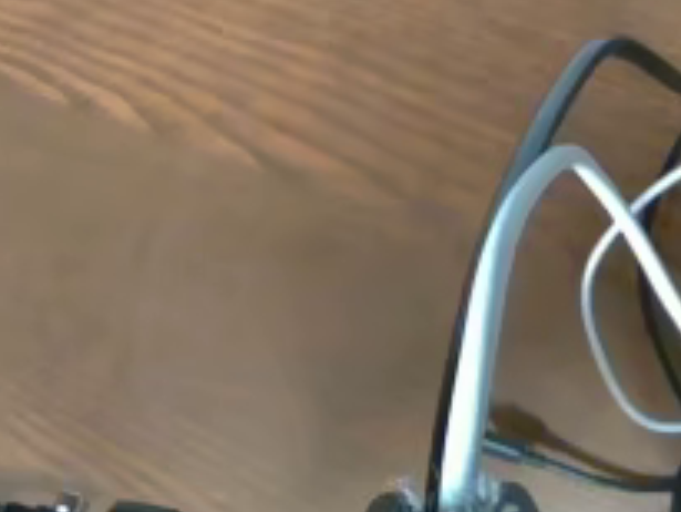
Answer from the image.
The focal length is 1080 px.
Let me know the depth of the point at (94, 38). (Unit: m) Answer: 0.628m
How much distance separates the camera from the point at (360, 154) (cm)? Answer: 54.2cm
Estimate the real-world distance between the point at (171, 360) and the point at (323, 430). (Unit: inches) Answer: 3.7in
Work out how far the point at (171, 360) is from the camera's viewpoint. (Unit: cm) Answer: 55.8cm
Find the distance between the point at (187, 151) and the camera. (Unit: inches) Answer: 23.0in
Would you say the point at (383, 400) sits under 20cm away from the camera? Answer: no
